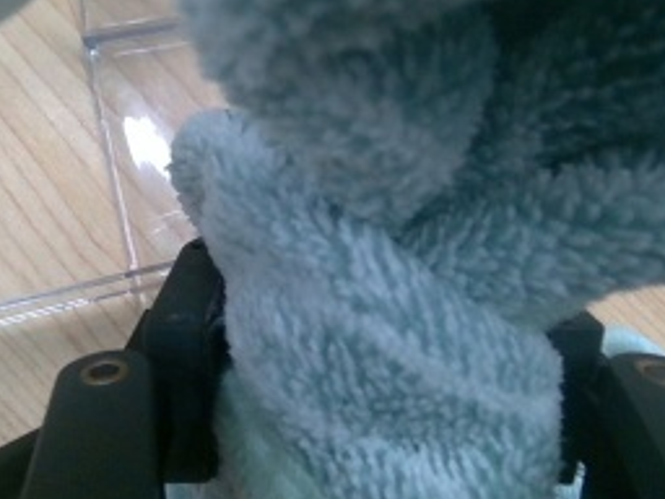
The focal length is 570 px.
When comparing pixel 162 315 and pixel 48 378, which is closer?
pixel 162 315

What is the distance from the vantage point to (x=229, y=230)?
0.220 feet

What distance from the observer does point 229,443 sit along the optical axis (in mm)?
75

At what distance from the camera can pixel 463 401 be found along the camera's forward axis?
0.06 metres

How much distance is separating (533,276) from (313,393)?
27 mm

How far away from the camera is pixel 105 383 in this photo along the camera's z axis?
67 mm

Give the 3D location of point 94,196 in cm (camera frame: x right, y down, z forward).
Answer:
(-6.2, -1.4, 14.2)

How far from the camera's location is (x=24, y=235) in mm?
136

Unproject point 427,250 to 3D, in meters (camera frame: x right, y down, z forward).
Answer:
(0.010, 0.000, 0.064)

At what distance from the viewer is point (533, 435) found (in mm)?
67

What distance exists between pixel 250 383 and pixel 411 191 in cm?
3.1

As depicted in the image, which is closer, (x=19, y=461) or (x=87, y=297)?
(x=19, y=461)

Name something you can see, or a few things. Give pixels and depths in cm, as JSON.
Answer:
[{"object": "bunched teal-grey fleecy cloth", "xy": [471, 230], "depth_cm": 6.2}]

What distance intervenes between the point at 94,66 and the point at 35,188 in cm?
4.1

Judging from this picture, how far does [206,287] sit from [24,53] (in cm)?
11.8

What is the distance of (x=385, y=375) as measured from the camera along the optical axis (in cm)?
6.2

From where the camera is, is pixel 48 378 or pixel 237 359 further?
pixel 48 378

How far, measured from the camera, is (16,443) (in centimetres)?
6.4
